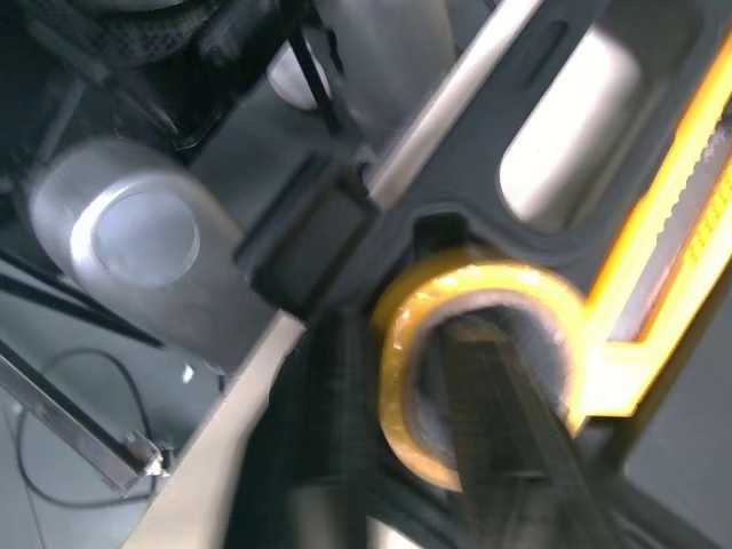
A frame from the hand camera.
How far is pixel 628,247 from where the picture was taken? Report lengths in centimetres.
It's roughly 11.3 centimetres from the lens.
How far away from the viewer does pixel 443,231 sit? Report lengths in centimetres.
It's roughly 10.3 centimetres from the lens.
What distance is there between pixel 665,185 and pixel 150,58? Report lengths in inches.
About 8.8 inches, straight-line.
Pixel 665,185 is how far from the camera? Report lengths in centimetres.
Approximately 11.6 centimetres.
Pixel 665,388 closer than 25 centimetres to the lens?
Yes.
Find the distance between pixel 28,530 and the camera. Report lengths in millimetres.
Looks like 792 millimetres.
